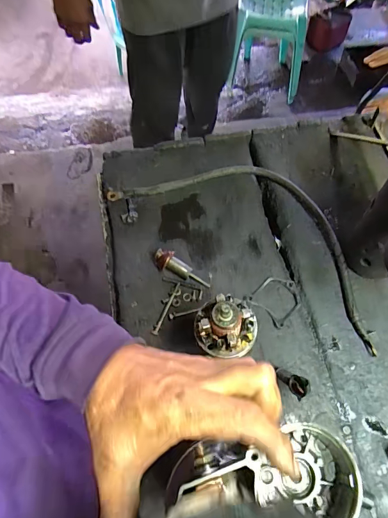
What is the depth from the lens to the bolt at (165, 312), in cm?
54.8
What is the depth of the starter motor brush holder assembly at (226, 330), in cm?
40.7
